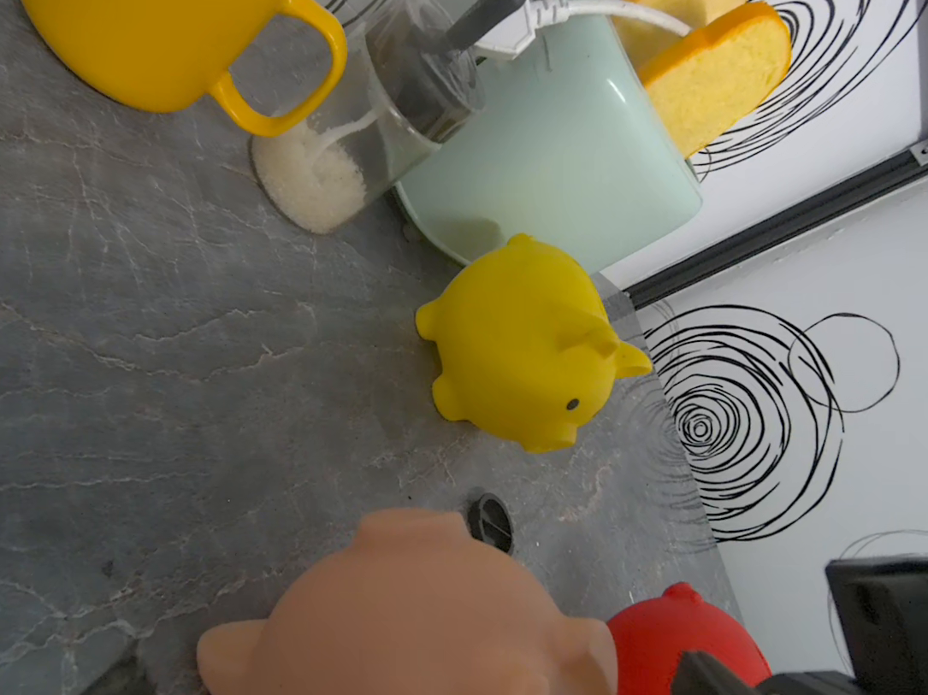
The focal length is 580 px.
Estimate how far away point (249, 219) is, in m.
0.28
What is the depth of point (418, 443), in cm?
32.2
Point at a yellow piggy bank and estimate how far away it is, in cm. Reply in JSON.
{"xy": [520, 344], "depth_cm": 31.2}
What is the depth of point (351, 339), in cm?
31.1
